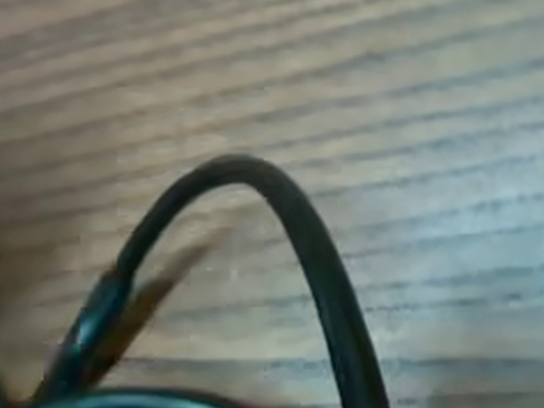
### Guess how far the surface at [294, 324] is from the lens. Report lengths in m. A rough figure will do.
That's 0.17 m.

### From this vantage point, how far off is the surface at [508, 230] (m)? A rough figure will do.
Somewhere near 0.16 m.

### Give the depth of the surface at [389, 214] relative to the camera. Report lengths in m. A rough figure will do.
About 0.17 m from the camera.

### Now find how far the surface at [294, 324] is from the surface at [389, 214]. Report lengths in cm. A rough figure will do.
approx 3 cm

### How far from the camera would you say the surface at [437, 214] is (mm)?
Close to 164 mm.

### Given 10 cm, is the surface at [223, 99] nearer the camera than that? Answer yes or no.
No

